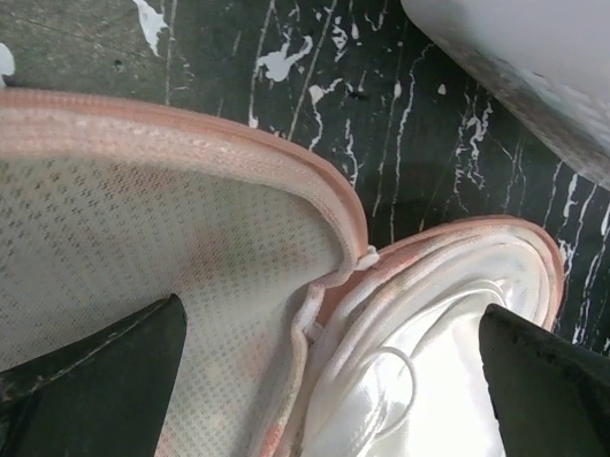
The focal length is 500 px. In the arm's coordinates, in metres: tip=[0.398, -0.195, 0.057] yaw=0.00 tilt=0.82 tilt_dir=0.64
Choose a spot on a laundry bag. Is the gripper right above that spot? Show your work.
Laundry bag: pixel (58, 207)
Where the gripper would land: (274, 278)
Offset right in the image ≈ -0.061 m
Offset up in the image ≈ 0.042 m
Image right, in the arm's axes = (cos(yaw), sin(yaw)) = (cos(0.00), sin(0.00)) = (1.000, 0.000)
Image up, in the arm's axes = (-sin(yaw), cos(yaw)) = (0.000, 1.000)
Move = offset right × image right + offset up × image up = -0.061 × (1.000, 0.000) + 0.042 × (0.000, 1.000) = (-0.061, 0.042) m
New position = tip + move = (0.398, -0.195) + (-0.061, 0.042) = (0.337, -0.153) m
Distance to move = √((-0.061)² + 0.042²) = 0.074 m
Lined up (within 0.02 m)? 0.074 ≥ 0.02, so no
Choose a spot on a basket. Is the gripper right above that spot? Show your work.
Basket: pixel (558, 35)
Where the gripper would land: (274, 278)
Offset right in the image ≈ 0.031 m
Offset up in the image ≈ 0.077 m
Image right, in the arm's axes = (cos(yaw), sin(yaw)) = (cos(0.00), sin(0.00)) = (1.000, 0.000)
Image up, in the arm's axes = (-sin(yaw), cos(yaw)) = (0.000, 1.000)
Move = offset right × image right + offset up × image up = 0.031 × (1.000, 0.000) + 0.077 × (0.000, 1.000) = (0.031, 0.077) m
New position = tip + move = (0.398, -0.195) + (0.031, 0.077) = (0.429, -0.118) m
Distance to move = √(0.031² + 0.077²) = 0.083 m
Lined up (within 0.02 m)? 0.083 ≥ 0.02, so no
